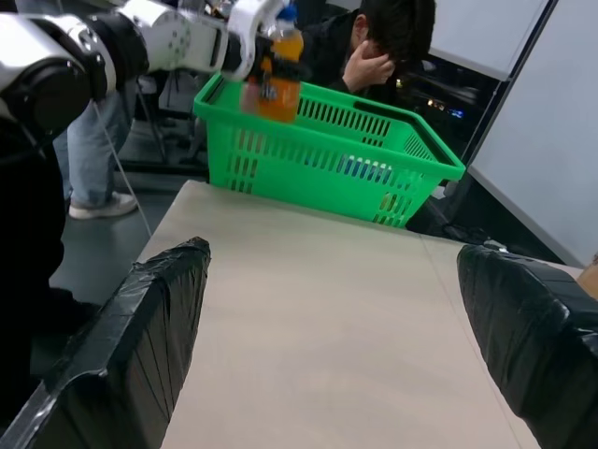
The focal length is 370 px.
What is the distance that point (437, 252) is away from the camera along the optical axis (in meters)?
0.567

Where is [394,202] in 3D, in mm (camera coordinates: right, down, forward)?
(155, -37, 576)

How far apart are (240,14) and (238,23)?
0.033ft

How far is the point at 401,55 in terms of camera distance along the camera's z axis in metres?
0.841

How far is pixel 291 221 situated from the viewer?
538 millimetres

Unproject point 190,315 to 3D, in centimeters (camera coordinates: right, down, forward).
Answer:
(-2.5, 2.1, 8.6)

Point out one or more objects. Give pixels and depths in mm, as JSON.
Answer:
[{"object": "bottle", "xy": [280, 99], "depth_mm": 508}, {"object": "basket", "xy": [327, 154], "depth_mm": 537}]

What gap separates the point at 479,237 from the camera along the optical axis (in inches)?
40.84

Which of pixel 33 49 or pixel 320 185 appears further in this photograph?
pixel 320 185

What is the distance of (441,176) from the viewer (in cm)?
54.2

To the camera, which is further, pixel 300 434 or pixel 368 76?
pixel 368 76

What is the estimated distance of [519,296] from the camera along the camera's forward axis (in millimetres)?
75

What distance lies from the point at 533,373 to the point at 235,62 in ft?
1.409

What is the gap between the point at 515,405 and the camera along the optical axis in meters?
0.075

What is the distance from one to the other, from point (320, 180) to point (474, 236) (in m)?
0.675

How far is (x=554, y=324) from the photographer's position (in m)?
0.064

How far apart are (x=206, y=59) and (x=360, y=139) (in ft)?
1.480

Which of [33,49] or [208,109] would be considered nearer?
[33,49]
